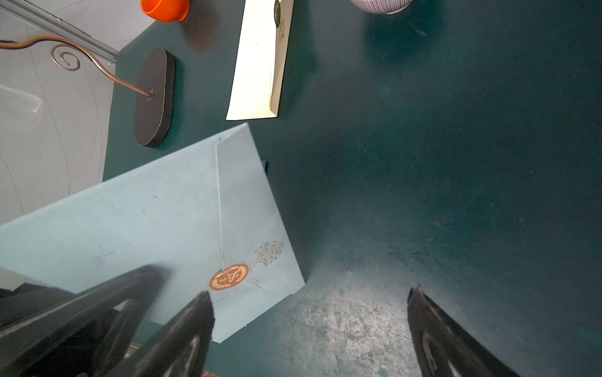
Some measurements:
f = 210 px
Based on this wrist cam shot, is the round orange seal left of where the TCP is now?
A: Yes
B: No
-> A
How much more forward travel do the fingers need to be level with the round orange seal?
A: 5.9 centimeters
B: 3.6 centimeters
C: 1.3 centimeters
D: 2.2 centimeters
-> A
